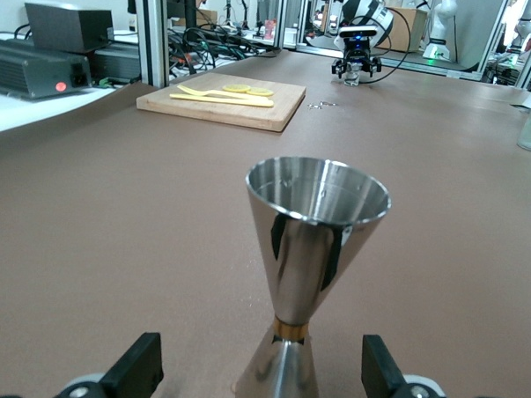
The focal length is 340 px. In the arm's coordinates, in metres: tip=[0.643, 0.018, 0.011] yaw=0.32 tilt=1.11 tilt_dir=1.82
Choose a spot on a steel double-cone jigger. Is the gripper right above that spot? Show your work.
Steel double-cone jigger: pixel (310, 260)
Going straight down, the gripper lands at: (263, 340)
Error right in the picture ≈ 0.012 m
Error up in the picture ≈ -0.022 m (as if seen from straight overhead; perspective puts the point's pixel above the landing spot)
Picture right, in the arm's axes = (cos(yaw), sin(yaw)) = (cos(0.32), sin(0.32)) = (0.949, 0.315)
Picture up, in the arm's axes = (-sin(yaw), cos(yaw)) = (-0.315, 0.949)
Move = error right × picture right + error up × picture up = 0.012 × (0.949, 0.315) + (-0.022) × (-0.315, 0.949) = (0.018, -0.017) m
Goal = tip + move = (0.643, 0.018) + (0.018, -0.017) = (0.661, 0.001) m
Distance to move = √(0.018² + (-0.017)²) = 0.025 m
Lined up (within 0.02 m)? 0.025 ≥ 0.02, so no
